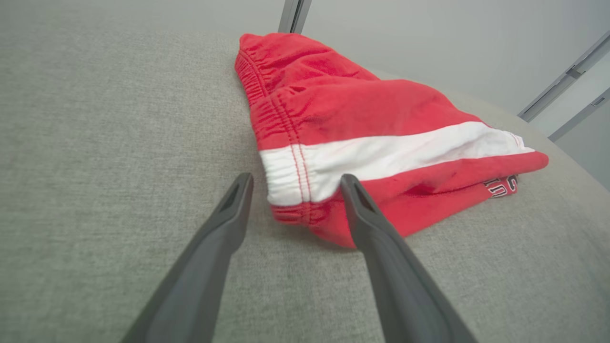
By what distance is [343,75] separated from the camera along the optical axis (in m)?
0.203

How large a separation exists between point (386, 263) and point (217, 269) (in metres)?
0.049

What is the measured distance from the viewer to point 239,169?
142 millimetres

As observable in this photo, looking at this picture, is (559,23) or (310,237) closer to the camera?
(310,237)

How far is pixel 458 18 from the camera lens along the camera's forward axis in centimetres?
63.6

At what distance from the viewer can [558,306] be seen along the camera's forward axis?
0.157 meters

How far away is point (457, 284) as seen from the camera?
140mm

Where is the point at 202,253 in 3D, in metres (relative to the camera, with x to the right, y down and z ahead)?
(-0.029, 0.026, 0.066)

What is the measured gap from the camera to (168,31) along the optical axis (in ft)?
0.797

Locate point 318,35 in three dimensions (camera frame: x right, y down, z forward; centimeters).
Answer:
(3.5, -34.1, 61.0)

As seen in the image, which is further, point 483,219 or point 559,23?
point 559,23

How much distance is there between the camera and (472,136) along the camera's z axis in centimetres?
19.0

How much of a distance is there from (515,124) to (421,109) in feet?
1.184

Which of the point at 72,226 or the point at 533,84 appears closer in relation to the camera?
the point at 72,226

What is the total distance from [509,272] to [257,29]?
2.062ft

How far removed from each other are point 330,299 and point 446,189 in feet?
0.417

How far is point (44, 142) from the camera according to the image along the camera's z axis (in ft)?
0.380

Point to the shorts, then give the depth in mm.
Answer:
[362, 124], 135 mm
